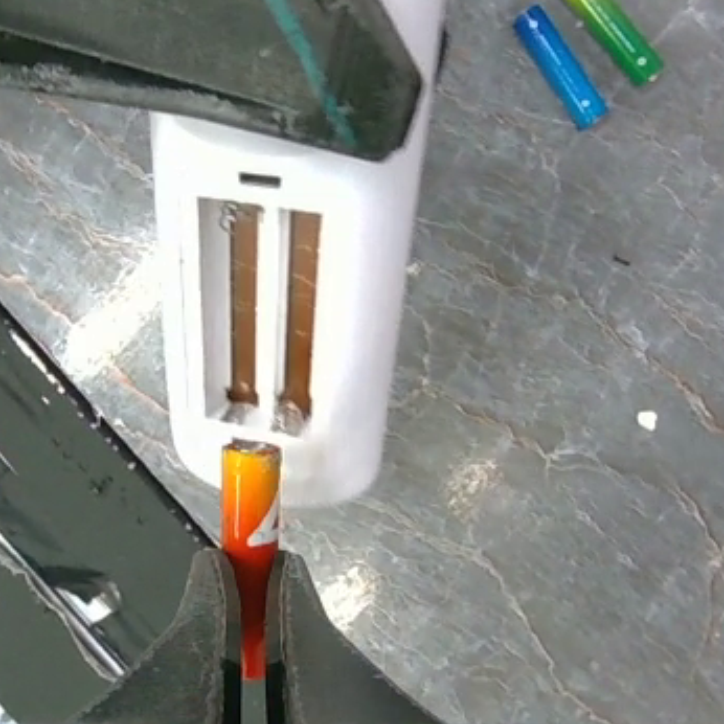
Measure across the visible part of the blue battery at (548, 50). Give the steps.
Real span ≈ 4.2 cm
Edge pixels: (523, 12), (595, 120)
Apparent span = √((595 − 523)² + (120 − 12)²) = 130 px
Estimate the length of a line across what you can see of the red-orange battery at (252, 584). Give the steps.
Real span ≈ 4.2 cm
Edge pixels: (252, 442), (252, 679)
Apparent span = 679 − 442 = 237 px
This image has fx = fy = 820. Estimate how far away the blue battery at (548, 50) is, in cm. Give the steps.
Depth = focal length × real span / apparent span = 820 × 4.2 / 130 = 26.5 cm
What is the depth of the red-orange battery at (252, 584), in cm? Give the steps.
Depth = focal length × real span / apparent span = 820 × 4.2 / 237 = 14.5 cm
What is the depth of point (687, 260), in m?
0.277
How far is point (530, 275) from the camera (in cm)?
28.6
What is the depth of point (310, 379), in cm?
15.1
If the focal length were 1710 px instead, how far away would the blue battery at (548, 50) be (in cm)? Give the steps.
Depth = focal length × real span / apparent span = 1710 × 4.2 / 130 = 55.2 cm
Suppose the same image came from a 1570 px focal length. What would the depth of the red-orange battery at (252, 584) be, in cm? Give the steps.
Depth = focal length × real span / apparent span = 1570 × 4.2 / 237 = 27.8 cm
